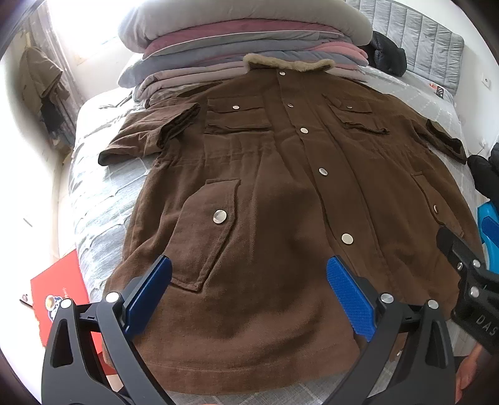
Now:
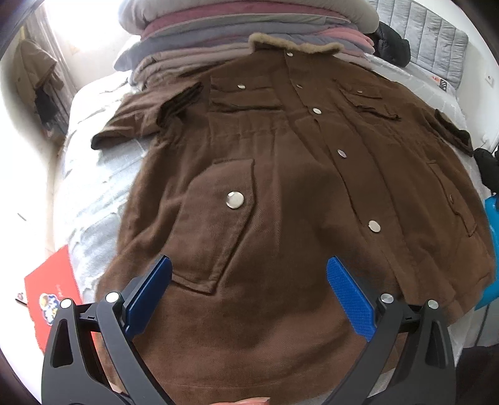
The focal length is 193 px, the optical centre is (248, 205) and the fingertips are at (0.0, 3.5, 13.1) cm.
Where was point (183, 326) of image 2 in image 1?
[174, 318]
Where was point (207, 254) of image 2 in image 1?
[195, 260]
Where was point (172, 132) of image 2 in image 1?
[171, 154]
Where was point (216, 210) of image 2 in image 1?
[204, 225]
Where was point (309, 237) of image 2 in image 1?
[281, 247]
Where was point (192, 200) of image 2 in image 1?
[186, 216]
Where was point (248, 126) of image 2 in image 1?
[238, 148]
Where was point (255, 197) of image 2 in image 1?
[236, 214]
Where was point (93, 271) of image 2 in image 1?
[101, 273]
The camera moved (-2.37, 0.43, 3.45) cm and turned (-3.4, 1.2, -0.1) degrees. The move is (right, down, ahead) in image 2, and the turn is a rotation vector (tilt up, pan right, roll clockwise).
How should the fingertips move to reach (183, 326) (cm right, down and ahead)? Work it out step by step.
Same point in image 1: (174, 318)
Lens distortion: large, but it mostly cancels out here
Without the rotation = (174, 318) rotated by (3.4, -1.2, 0.1) degrees = (172, 304)
Parallax in y = 304 - 326 = -22 px
Pixels from centre = 304 - 205 = 99 px
Depth = (focal length * move down - pixels from centre * move ahead) / parallax = (193 * 0.43 - 99 * 3.45) / (-22) = (82.99 - 341.55) / (-22) = -258.56 / (-22) = 11.8 cm
Right of the camera ≈ -4.9 cm
Down from the camera ≈ 9.1 cm
From the fingertips = (right, down, depth) - fingertips = (-4.9, 9.1, 11.8) - (0.0, 3.5, 13.1) = (-4.9, 5.6, -1.3) cm
Would the fingertips close on that exact spot? no
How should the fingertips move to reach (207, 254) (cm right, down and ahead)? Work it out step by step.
Same point in image 1: (195, 260)
Lens distortion: too large to triangulate
Depth by eye ≈ 15.4 cm
Right of the camera ≈ -3.4 cm
Down from the camera ≈ 4.1 cm
From the fingertips = (right, down, depth) - fingertips = (-3.4, 4.1, 15.4) - (0.0, 3.5, 13.1) = (-3.4, 0.6, 2.3) cm
Would the fingertips close on that exact spot? no
